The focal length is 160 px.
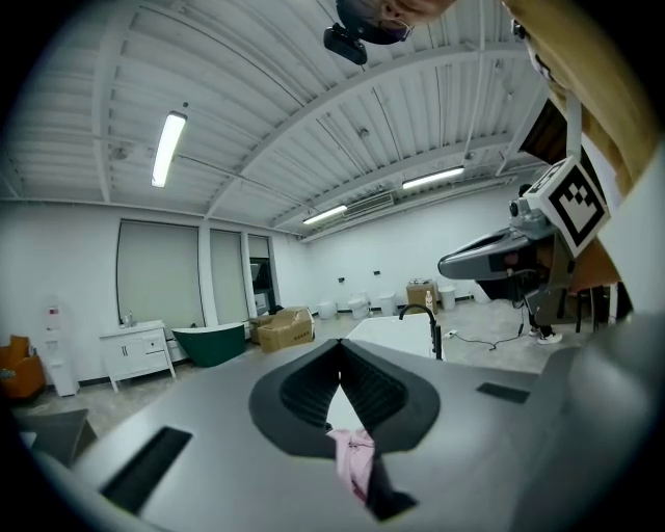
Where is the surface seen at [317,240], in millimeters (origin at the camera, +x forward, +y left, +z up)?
(5136, 607, 807)

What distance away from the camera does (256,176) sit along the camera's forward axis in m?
2.166

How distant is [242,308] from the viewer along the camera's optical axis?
3.183 metres

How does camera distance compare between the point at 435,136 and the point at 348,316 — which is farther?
the point at 348,316

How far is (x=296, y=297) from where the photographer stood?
4.480m

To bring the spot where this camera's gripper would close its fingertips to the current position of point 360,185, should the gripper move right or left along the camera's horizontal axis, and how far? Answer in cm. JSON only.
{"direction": "right", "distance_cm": 44.6}

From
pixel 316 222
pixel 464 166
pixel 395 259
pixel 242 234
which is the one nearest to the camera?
pixel 464 166

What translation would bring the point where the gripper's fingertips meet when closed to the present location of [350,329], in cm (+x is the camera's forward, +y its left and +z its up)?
(293.6, -29.5, -127.1)

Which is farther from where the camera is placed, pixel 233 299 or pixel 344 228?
pixel 344 228

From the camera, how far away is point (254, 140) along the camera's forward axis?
1.510 m

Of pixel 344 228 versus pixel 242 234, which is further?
pixel 344 228

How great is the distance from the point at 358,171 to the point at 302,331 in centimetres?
300.5

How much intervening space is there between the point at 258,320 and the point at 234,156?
276.2cm

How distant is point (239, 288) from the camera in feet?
10.565

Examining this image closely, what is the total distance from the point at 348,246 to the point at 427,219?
7.437 feet

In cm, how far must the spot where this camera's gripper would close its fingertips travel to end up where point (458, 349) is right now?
220.2

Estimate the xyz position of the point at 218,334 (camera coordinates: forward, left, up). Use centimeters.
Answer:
(201.8, 183.9, -109.1)

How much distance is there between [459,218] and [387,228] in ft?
6.061

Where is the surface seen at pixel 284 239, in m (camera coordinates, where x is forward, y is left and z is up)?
(4.522, 1.538, 0.758)

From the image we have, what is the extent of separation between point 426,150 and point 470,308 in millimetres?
3104

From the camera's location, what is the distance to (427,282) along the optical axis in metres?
3.192

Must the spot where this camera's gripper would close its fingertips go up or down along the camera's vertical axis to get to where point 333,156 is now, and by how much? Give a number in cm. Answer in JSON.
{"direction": "up", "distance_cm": 170.9}

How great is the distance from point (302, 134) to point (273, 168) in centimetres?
75.4

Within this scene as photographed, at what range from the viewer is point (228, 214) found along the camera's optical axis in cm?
291.6

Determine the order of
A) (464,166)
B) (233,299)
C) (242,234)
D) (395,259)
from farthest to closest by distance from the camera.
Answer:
(395,259) → (242,234) → (233,299) → (464,166)

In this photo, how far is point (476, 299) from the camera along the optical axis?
271.3cm

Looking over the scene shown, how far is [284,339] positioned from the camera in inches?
87.36
